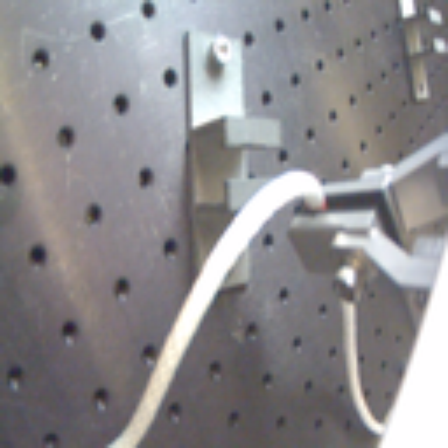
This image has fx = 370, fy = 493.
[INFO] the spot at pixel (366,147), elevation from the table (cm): 0.0
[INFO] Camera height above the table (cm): 13.5
